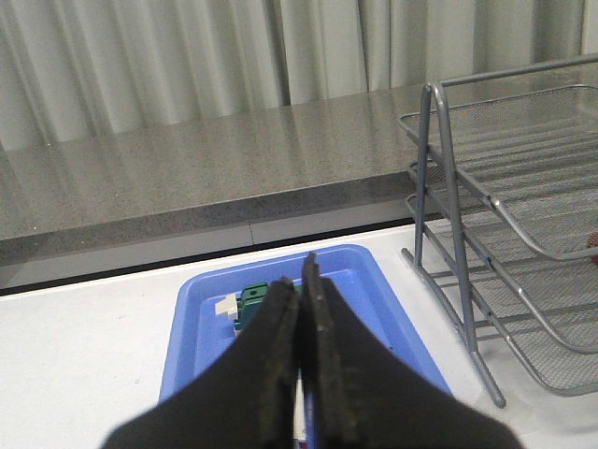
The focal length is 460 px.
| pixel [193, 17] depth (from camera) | 114 centimeters |
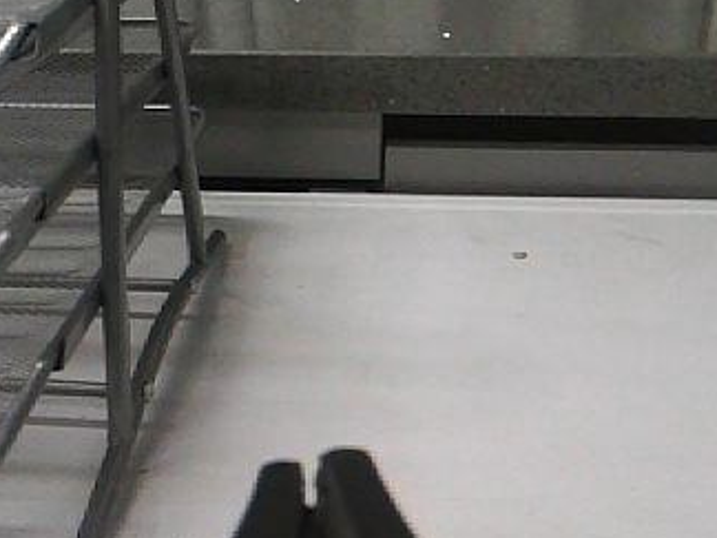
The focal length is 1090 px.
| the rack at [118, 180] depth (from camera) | 42 centimeters |
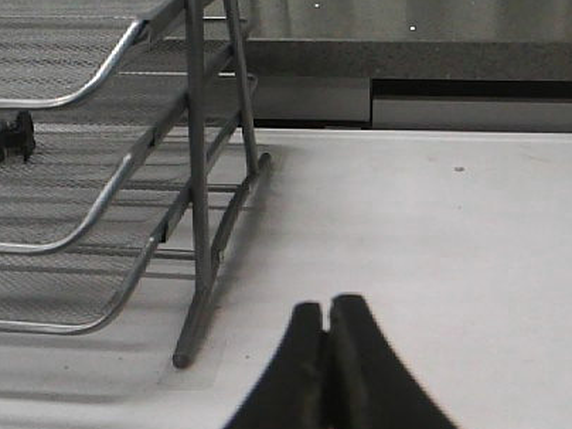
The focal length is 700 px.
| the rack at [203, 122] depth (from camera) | 42 centimeters |
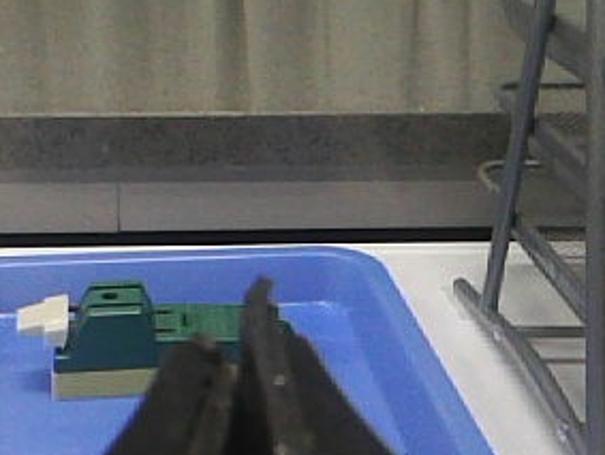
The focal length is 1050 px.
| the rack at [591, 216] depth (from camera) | 45 centimeters |
